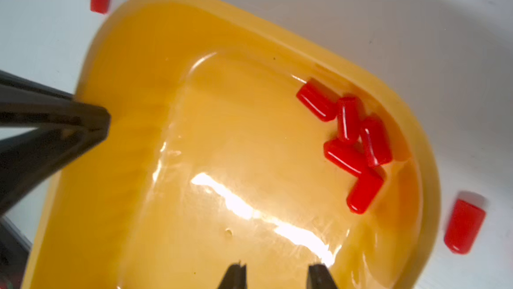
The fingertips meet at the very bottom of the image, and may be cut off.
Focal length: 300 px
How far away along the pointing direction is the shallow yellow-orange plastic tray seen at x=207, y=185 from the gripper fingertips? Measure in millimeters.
About 99 mm, forward only.

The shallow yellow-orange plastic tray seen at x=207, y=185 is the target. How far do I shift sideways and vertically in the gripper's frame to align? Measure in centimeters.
The gripper should go 4.2 cm to the left and 4.6 cm down.

